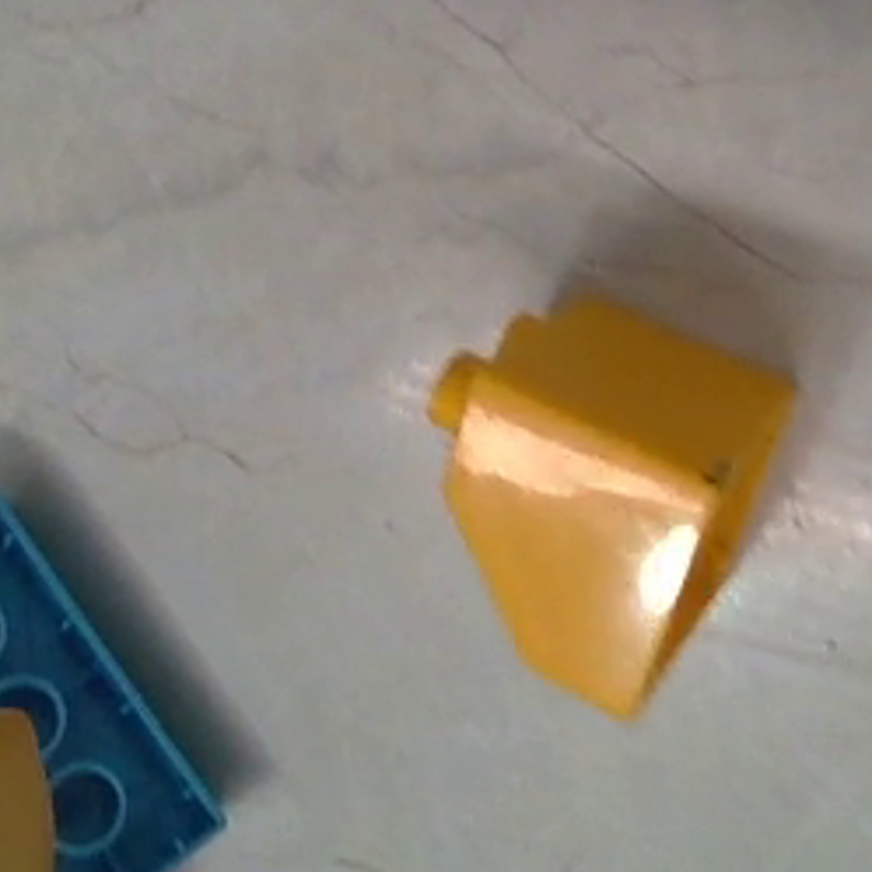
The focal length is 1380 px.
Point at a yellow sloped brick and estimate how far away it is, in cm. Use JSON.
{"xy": [614, 488], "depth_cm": 14.1}
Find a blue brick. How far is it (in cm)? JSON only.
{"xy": [19, 681], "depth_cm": 20.9}
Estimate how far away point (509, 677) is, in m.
0.192
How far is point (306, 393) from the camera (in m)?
0.196
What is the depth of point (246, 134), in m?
0.189
